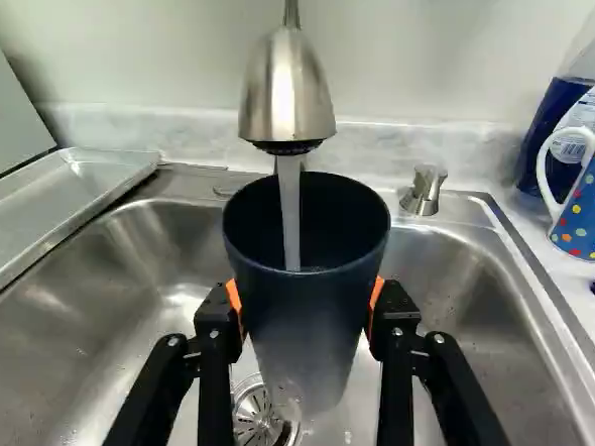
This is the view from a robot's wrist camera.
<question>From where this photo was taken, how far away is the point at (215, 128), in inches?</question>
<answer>Approx. 17.2 in</answer>
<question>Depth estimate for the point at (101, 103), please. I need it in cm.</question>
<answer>Approx. 47.1 cm</answer>
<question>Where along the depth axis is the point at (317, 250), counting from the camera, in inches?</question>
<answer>Approx. 6.6 in</answer>
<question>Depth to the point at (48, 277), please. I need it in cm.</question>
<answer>Approx. 29.1 cm</answer>
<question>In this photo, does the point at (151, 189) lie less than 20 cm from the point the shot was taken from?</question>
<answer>No</answer>
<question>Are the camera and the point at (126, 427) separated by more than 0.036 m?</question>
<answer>Yes</answer>
